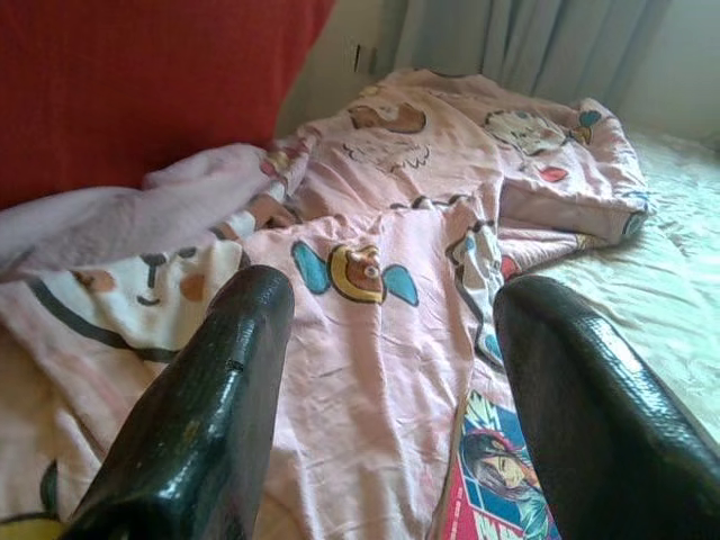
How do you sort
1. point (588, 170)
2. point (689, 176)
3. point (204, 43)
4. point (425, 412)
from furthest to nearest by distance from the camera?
point (689, 176) → point (588, 170) → point (204, 43) → point (425, 412)

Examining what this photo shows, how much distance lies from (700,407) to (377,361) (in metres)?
0.366

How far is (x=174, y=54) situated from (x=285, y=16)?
0.179m

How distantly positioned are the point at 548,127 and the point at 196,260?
94.6 cm

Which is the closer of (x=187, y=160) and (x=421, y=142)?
(x=187, y=160)

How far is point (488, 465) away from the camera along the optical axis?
1.165ft

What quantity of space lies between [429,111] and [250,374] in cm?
103.6

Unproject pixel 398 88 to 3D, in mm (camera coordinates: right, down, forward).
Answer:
(88, -463, 1132)

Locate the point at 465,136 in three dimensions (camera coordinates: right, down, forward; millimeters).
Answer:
(210, -282, 936)

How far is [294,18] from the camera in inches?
23.74

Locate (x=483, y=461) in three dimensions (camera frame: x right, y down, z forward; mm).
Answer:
(94, 149, 355)

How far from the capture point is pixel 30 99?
1.252ft

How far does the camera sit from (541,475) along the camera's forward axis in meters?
0.082

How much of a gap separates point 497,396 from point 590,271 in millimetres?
332

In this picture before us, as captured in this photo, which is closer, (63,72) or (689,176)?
(63,72)

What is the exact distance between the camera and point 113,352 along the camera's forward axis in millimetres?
323

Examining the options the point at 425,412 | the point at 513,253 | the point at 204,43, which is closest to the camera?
the point at 425,412

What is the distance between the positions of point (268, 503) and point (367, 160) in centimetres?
59.3

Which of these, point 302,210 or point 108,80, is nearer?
point 108,80

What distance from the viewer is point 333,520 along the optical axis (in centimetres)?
30.3

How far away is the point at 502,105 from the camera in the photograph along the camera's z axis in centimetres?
114.1

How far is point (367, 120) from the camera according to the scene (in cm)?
91.2

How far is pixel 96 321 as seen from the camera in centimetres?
32.7
